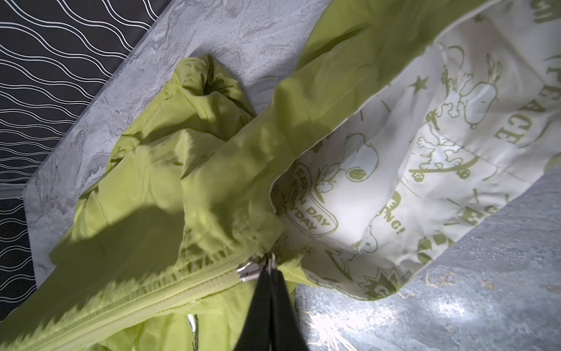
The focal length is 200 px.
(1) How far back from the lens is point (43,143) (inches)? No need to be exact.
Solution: About 20 in.
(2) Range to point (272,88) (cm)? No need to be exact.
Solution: About 23 cm.
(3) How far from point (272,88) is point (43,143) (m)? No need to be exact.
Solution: About 0.67 m.
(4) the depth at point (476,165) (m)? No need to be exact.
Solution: About 0.15 m.
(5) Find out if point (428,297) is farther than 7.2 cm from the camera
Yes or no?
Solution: Yes.
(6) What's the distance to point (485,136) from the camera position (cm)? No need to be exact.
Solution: About 14 cm.
